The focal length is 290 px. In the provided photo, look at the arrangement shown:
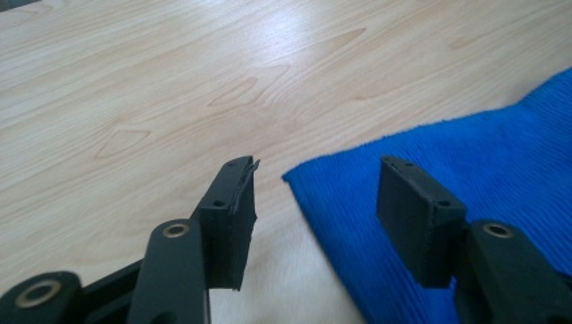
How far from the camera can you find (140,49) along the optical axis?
8.26 inches

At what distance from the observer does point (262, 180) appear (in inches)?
6.02

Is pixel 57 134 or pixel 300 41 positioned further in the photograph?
pixel 300 41

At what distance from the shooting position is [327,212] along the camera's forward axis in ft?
0.459

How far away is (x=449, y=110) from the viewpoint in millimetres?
179

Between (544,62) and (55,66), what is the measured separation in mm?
337

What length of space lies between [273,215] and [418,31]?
181 mm

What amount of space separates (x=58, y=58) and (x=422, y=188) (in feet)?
0.812

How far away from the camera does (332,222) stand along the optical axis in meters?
0.137

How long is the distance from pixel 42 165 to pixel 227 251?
0.148 meters

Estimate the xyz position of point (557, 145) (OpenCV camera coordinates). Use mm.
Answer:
(148, -9, 158)

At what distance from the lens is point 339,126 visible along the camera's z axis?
0.172 m

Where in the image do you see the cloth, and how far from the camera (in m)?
[471, 168], 0.153 m

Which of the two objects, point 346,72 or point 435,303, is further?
point 346,72

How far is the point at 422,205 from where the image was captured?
7.6 cm

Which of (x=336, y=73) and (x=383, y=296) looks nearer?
(x=383, y=296)

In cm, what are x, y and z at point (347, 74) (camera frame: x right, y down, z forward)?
(4.1, -5.8, 19.5)

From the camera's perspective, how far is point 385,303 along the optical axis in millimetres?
118
